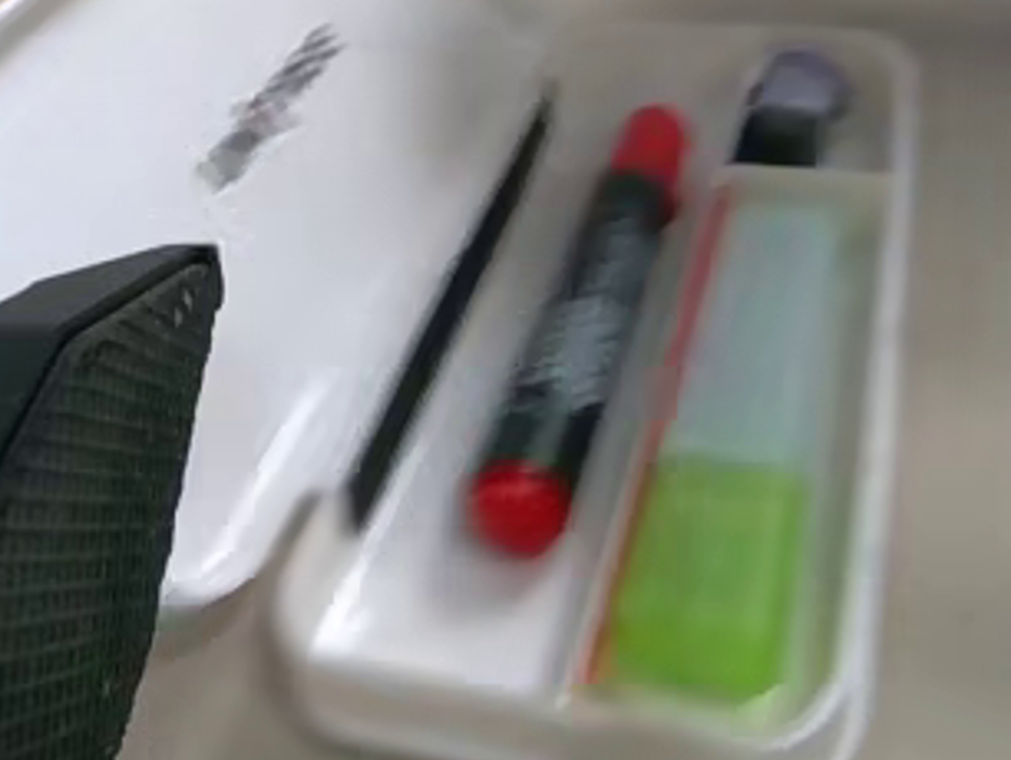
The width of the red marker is 1.7 cm.
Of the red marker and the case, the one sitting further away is the case.
